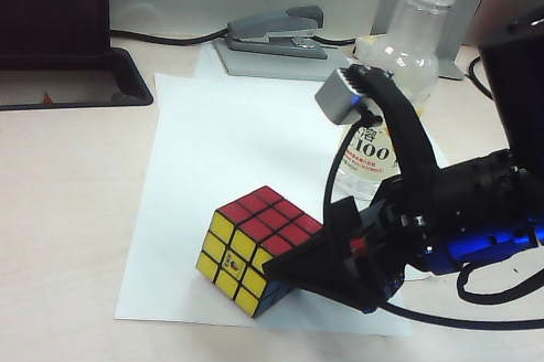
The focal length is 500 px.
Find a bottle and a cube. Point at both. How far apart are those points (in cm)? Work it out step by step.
Bottle: pixel (405, 51), depth ≈ 40.1 cm
Cube: pixel (257, 226), depth ≈ 33.1 cm
Gap across the image ≈ 17.8 cm
Depth gap = 40.1 - 33.1 = 7.0 cm
Straight-line distance = sqrt(gap across the image^2 + depth gap^2) = sqrt(17.8^2 + 7.0^2) = 19.1 cm
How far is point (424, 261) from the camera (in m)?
0.279
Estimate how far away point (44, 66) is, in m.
0.525
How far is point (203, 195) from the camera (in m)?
0.430
